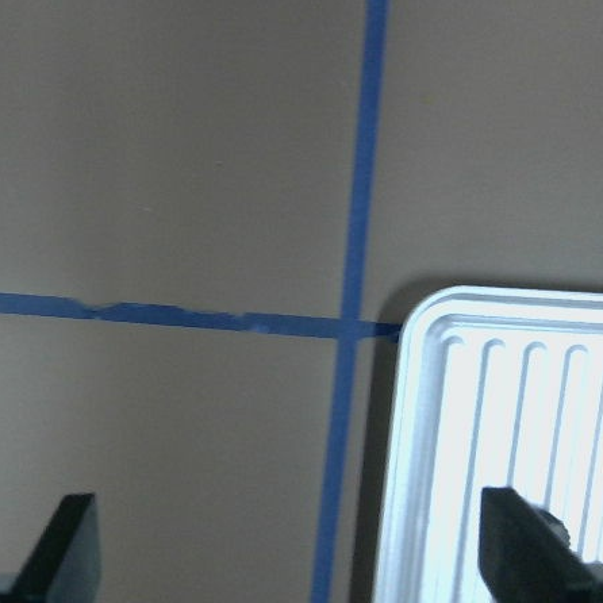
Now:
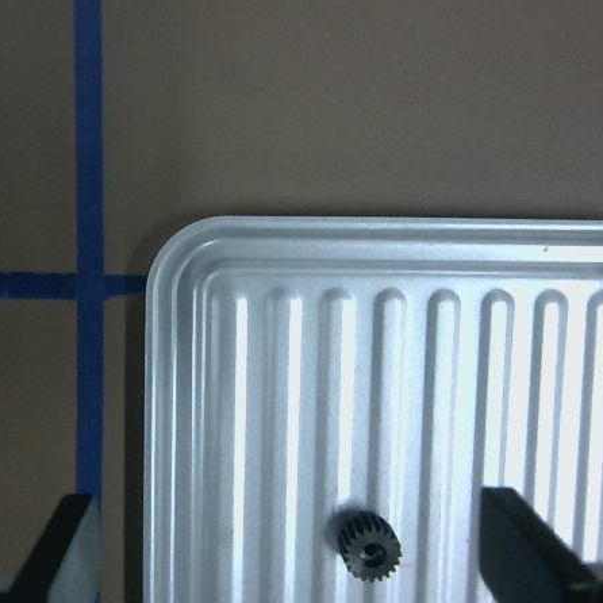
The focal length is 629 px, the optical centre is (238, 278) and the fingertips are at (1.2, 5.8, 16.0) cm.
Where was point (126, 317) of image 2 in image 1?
[373, 354]
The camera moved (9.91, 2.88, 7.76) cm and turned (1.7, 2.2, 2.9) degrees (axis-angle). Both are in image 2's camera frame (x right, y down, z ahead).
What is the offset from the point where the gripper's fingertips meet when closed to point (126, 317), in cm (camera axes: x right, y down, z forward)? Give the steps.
In image 1: (373, 354)
Lens distortion: small
Corrected for the turn = (373, 354) rotated by (-1.7, -2.2, -2.9) degrees = (353, 366)
Shift in x = 353 - 126 = 227 px
Pixels from centre = 353 - 238 = 115 px
Depth = (focal length * move right - pixels from centre * move ahead) / shift = (629 * 9.91 - 115 * 7.76) / 227 = (6233.39 - 892.4) / 227 = 5340.99 / 227 = 23.5 cm
Right of the camera = (x - centre x) * depth / focal length = (126 - 238) * 23.5 / 629 = -4.2 cm
Down from the camera = (y - centre y) * depth / focal length = (317 - 278) * 23.5 / 629 = 1.5 cm
From the fingertips = (right, down, depth) - fingertips = (-4.2, 1.5, 23.5) - (1.2, 5.8, 16.0) = (-5.4, -4.3, 7.5) cm
Would the fingertips close on that exact spot? no
